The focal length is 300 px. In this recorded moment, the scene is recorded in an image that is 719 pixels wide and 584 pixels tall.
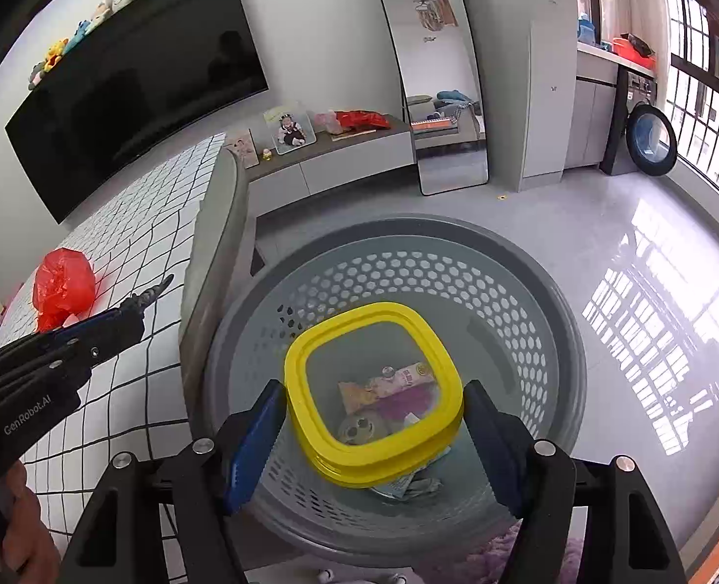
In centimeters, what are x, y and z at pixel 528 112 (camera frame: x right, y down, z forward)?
(77.8, -87.3, 107.8)

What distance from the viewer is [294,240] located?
144.5cm

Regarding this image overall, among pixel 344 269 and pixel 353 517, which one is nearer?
pixel 353 517

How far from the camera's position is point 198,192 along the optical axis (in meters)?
0.356

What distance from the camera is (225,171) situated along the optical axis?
0.390 meters

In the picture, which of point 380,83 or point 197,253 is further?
point 380,83

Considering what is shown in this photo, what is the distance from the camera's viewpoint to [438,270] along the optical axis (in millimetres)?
281

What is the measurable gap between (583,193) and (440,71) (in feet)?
3.502

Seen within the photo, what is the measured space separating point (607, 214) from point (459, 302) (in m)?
1.640

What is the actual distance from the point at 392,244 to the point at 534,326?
0.476 ft

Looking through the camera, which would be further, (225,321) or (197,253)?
(197,253)

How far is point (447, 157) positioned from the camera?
4.627 feet

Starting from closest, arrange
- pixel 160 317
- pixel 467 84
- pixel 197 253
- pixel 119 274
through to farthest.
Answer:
pixel 160 317 → pixel 197 253 → pixel 119 274 → pixel 467 84

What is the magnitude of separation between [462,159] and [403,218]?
1424 millimetres

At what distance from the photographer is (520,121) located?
3.787ft

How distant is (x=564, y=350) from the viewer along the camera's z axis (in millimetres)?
154

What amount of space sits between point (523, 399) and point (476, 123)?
156.0 centimetres

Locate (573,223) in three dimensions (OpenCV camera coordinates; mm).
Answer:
(1057, -368, 1207)

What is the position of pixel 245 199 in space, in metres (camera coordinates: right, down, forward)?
(-0.139, -0.115, 0.339)

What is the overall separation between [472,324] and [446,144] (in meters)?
1.378

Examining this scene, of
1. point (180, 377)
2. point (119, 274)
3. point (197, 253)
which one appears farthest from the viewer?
point (119, 274)

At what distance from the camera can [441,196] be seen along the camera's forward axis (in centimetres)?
148.2

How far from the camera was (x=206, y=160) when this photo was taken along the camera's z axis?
45.6 centimetres
